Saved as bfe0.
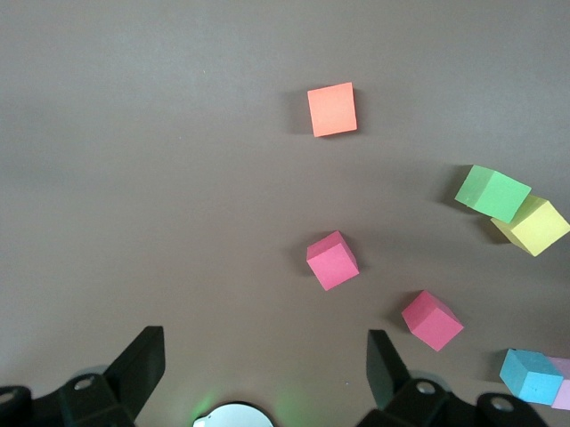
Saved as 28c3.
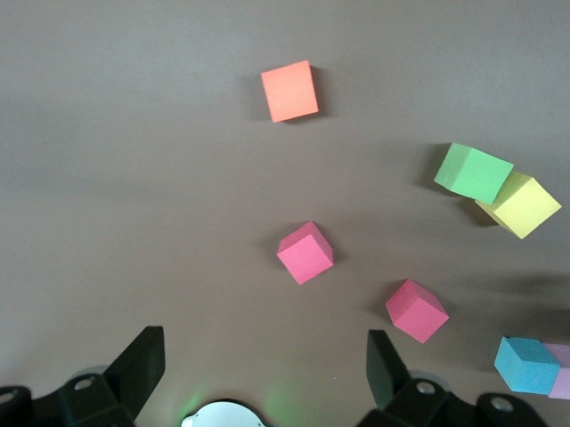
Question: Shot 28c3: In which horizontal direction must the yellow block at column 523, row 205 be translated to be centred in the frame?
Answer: left

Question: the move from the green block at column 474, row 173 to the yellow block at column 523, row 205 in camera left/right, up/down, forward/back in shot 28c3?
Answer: 2.7 inches right, 1.6 inches down, 0.3 inches forward

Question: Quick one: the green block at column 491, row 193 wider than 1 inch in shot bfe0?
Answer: yes

